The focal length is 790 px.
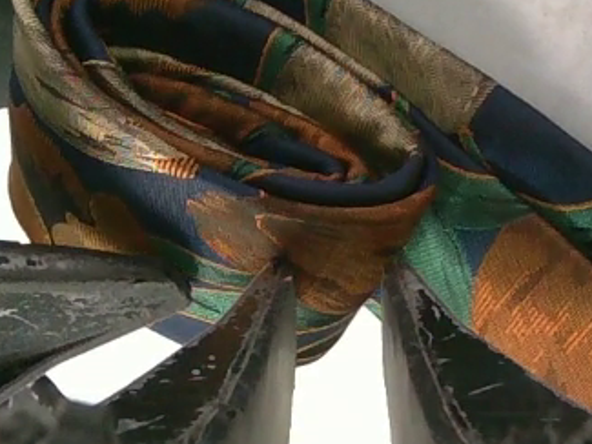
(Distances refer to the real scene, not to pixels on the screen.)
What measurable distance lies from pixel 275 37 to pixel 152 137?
0.038 m

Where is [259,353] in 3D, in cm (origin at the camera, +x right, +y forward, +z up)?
(-0.5, 10.3, -1.7)

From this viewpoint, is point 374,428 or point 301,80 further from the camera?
point 374,428

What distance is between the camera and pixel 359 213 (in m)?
0.130

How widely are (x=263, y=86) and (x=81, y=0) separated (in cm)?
3.8

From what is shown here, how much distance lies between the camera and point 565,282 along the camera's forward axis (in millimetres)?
139

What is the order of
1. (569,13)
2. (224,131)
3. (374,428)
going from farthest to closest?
(374,428), (224,131), (569,13)

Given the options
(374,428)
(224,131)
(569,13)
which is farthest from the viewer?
(374,428)

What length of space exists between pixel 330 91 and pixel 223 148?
0.093ft

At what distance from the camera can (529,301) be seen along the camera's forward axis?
14.4cm

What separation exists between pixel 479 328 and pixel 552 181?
34 millimetres

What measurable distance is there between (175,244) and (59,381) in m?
0.222

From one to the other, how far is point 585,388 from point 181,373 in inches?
3.28

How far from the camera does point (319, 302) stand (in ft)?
0.476

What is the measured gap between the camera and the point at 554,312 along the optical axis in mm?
141

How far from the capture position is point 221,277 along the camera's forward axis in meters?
0.143

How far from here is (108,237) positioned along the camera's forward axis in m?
0.148

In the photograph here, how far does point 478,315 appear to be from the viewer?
0.152m

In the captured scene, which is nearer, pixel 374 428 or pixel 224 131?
pixel 224 131

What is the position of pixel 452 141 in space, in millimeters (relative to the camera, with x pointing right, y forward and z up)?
(30, 147, 16)

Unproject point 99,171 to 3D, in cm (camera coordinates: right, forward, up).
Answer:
(-3.4, 13.8, 0.9)

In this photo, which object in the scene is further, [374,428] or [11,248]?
[374,428]

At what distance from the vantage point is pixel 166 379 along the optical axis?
9.2cm
